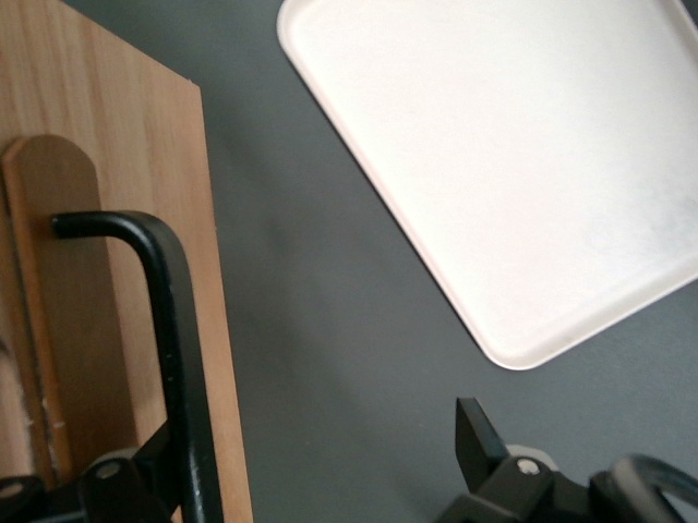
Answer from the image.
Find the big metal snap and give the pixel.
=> I can't tell, because I don't see any big metal snap.
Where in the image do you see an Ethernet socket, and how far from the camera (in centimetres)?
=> I can't find the Ethernet socket in this picture.
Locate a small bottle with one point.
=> I can't tell, because I don't see any small bottle.
Distance of the handle at (175, 327) from the lens?
=> The camera is separated from the handle at (175, 327) by 11.1 cm.
